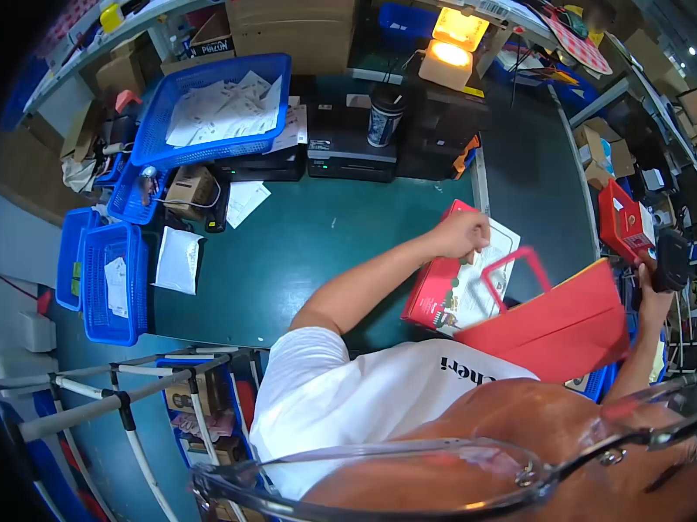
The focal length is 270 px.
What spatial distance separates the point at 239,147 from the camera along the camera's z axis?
0.607 meters

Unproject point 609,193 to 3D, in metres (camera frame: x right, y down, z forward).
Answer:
(1.163, -0.330, 0.758)

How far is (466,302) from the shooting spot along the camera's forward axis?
61.6cm

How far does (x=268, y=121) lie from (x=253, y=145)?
70 mm

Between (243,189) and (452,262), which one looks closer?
(452,262)

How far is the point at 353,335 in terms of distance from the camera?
2.274 ft

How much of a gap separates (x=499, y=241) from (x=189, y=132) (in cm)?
92.5

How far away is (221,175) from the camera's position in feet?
2.395

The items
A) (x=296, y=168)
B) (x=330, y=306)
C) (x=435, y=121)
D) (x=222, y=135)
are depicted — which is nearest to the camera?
(x=330, y=306)

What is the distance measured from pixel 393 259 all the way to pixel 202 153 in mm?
587

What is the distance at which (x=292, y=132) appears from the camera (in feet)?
2.260

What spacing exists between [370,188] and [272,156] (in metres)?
0.305

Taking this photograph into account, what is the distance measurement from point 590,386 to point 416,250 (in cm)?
87.5

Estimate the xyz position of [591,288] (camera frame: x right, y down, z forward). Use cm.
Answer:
(41.6, 4.5, 32.3)

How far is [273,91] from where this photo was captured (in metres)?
0.638

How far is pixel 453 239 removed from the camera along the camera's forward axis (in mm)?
382

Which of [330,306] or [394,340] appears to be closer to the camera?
[330,306]

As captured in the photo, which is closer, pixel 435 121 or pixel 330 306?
pixel 330 306

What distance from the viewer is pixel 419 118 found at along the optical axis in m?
0.540

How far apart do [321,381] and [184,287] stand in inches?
25.79

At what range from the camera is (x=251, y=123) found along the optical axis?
0.593 metres

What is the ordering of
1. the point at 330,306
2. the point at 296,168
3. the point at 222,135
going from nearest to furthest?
1. the point at 330,306
2. the point at 222,135
3. the point at 296,168

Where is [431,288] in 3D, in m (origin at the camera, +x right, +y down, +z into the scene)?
(0.196, 0.066, 0.621)
